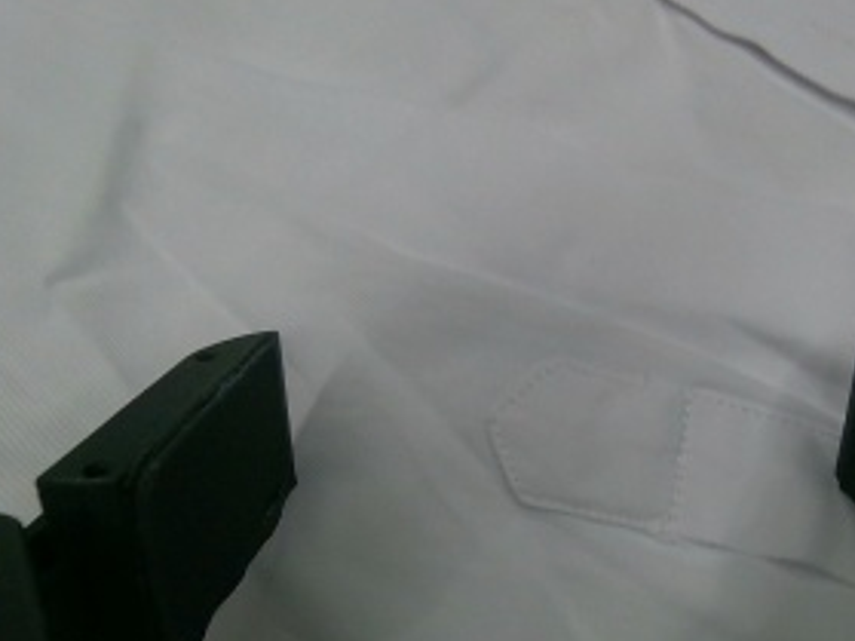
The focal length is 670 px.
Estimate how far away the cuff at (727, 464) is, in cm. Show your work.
Actual size ≈ 2.4 cm
Edge pixels: (706, 546), (744, 400)
Size in the image = √((744 − 706)² + (546 − 400)²) = 151 px
Depth = focal length × actual size / size in the image = 670 × 2.4 / 151 = 10.6 cm
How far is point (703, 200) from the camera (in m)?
0.14
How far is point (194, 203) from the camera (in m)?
0.15
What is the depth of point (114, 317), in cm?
13.5
